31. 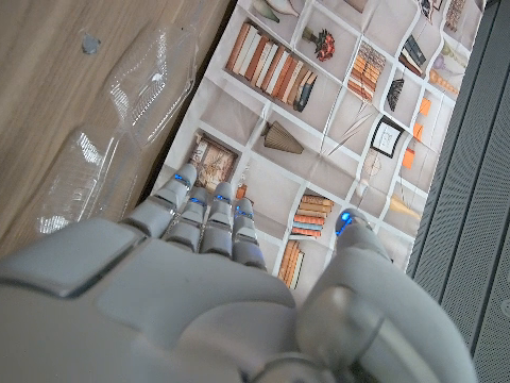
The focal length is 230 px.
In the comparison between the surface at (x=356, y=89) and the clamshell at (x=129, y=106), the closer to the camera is the clamshell at (x=129, y=106).
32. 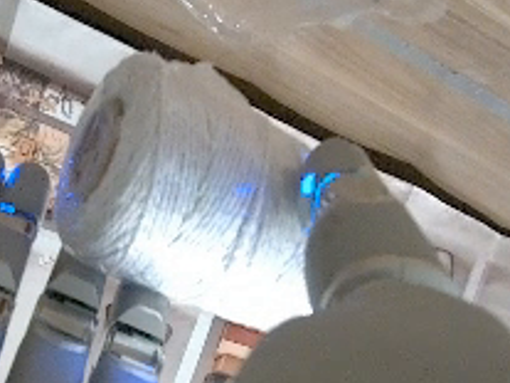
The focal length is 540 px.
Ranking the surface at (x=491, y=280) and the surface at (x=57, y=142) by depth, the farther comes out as the surface at (x=491, y=280).
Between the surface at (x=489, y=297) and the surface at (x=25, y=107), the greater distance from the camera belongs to the surface at (x=489, y=297).
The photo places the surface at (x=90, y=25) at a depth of 53.7 centimetres.
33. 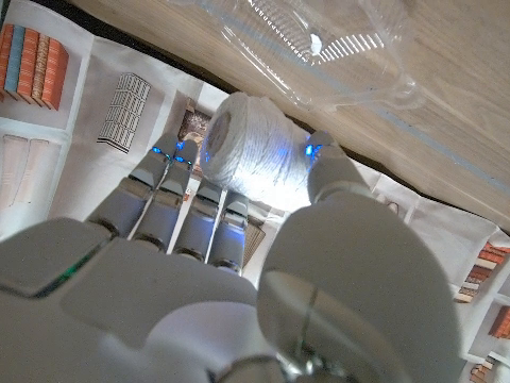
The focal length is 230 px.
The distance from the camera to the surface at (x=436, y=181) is 55.1 centimetres.
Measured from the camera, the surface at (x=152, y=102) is 44.2 centimetres away.
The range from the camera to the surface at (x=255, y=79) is 41.1 centimetres.
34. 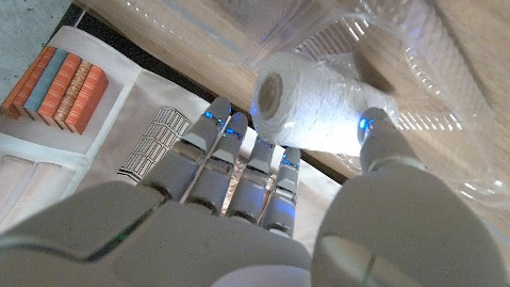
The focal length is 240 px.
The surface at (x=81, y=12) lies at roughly 50.0 centimetres from the camera.
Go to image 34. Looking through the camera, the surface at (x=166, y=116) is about 45.5 centimetres away.
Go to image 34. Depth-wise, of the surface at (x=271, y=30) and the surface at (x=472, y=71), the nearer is the surface at (x=472, y=71).
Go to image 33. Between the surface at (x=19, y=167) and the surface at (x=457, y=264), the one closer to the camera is the surface at (x=19, y=167).
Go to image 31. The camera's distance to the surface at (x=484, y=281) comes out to 111.5 centimetres.
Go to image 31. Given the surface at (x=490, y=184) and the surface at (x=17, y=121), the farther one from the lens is the surface at (x=490, y=184).
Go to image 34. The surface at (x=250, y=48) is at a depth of 23.8 centimetres.
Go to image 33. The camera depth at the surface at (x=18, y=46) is 34.7 centimetres.
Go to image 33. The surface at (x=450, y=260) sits 72.2 centimetres from the camera.
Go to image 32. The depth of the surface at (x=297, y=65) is 49.9 centimetres.
